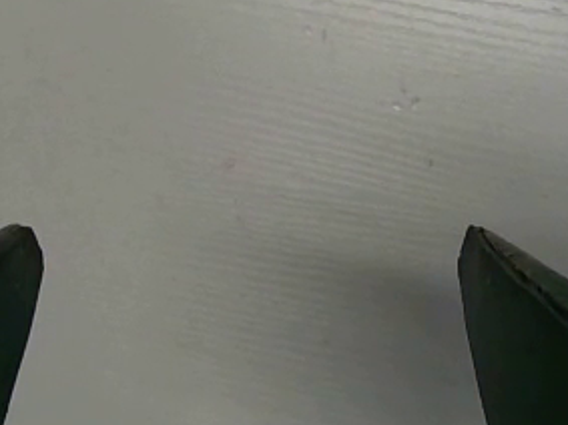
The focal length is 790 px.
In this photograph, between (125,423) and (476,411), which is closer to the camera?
(476,411)

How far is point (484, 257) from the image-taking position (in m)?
0.137

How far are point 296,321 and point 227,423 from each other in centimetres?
5.4

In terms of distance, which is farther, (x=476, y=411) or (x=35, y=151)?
(x=35, y=151)

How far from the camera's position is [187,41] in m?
0.299

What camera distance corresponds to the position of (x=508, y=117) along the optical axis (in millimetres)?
272

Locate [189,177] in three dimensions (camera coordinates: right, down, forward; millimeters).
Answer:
(-37, -14, 309)

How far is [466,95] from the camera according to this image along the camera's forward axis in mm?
275

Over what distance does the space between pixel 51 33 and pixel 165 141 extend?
0.066m

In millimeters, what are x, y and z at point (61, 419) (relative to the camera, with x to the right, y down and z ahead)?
(-97, 90, 349)

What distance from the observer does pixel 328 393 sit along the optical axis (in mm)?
311

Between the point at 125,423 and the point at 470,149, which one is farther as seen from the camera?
the point at 125,423

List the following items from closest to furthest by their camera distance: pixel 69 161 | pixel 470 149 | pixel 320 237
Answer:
pixel 470 149
pixel 320 237
pixel 69 161

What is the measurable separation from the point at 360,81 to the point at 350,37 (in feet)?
0.054

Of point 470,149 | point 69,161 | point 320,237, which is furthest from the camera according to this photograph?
point 69,161

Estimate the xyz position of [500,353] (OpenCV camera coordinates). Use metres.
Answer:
(0.034, 0.022, 0.126)

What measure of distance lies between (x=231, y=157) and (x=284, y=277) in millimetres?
51

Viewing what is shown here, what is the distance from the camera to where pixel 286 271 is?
30.6 cm

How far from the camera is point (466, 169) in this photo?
11.01 inches

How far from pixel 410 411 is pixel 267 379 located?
2.23 inches

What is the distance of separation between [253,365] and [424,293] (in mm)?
75

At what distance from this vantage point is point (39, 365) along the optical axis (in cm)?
34.6

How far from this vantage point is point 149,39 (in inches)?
11.92
